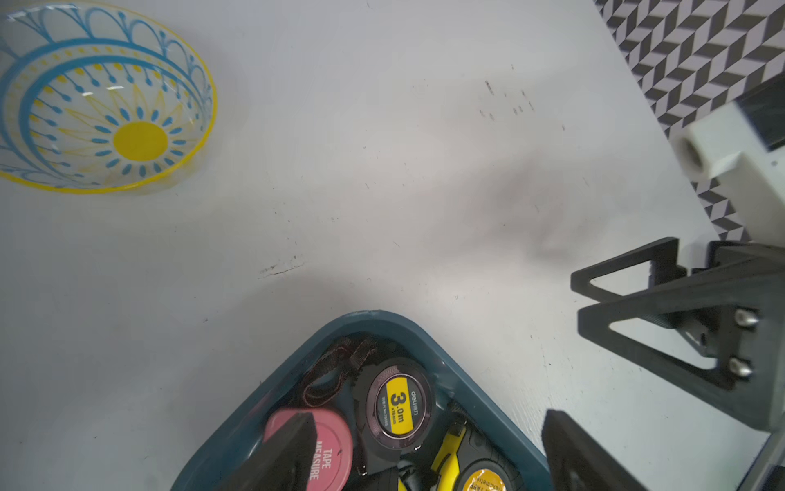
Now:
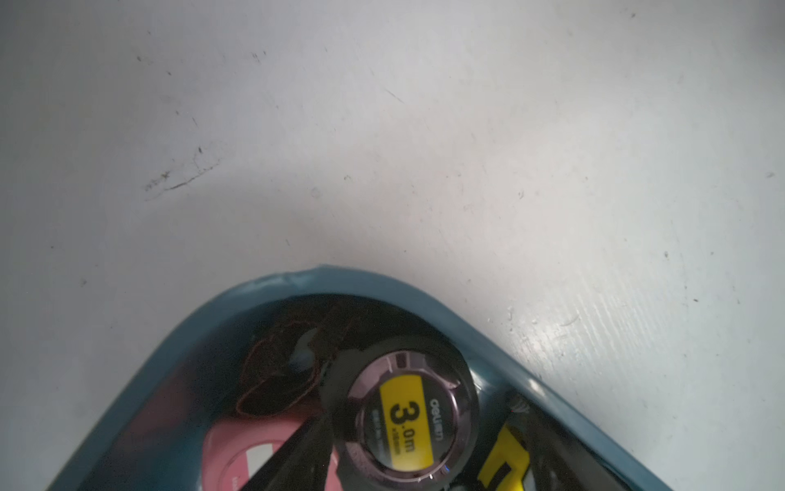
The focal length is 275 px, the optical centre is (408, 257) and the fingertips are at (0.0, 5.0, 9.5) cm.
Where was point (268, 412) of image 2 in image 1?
[314, 404]
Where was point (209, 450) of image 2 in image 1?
[272, 427]
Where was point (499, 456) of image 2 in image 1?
[443, 452]
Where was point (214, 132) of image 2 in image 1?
[304, 249]
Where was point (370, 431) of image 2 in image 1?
[380, 409]
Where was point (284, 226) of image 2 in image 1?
[332, 301]
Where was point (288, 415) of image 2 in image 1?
[324, 408]
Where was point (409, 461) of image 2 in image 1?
[400, 427]
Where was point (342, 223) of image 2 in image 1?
[363, 302]
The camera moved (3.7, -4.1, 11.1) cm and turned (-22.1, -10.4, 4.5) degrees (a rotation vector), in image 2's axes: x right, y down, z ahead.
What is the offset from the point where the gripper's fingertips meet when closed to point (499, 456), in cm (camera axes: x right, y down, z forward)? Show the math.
Same point in image 1: (443, 452)
Lens distortion: small
With the camera's turn undone = (443, 452) rotated by (22.1, 10.4, -4.5) degrees = (495, 322)
Parallax in y = 322 − 456 = -134 px
Pixels from centre = 322 − 257 = 65 px
Depth = (focal length × move down − pixels from centre × move ahead) / parallax = (275 × (-4.1) − 65 × 11.1) / (-134) = (-1127.5 − 721.5) / (-134) = -1849 / (-134) = 13.8 cm
Right of the camera ≈ 4.5 cm
Down from the camera ≈ 9.3 cm
From the fingertips = (right, down, depth) − fingertips = (4.5, 9.3, 13.8) − (0.0, 5.0, 9.5) = (4.5, 4.3, 4.3) cm
Between the fingers? no
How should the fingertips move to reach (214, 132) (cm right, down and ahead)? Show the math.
Same point in image 1: (304, 249)
Lens distortion: small
With the camera's turn undone = (304, 249) rotated by (22.1, 10.4, -4.5) degrees = (348, 146)
Parallax in x = 348 − 214 = 134 px
Pixels from centre = 348 − 408 = -60 px
Depth = (focal length × move right − pixels from centre × move ahead) / parallax = (275 × 3.7 − (-60) × 11.1) / 134 = (1017.5 − (-666)) / 134 = 1683.5 / 134 = 12.6 cm
Right of the camera ≈ -8.9 cm
Down from the camera ≈ -5.4 cm
From the fingertips = (right, down, depth) − fingertips = (-8.9, -5.4, 12.6) − (0.0, 5.0, 9.5) = (-8.9, -10.4, 3.1) cm
Between the fingers? no
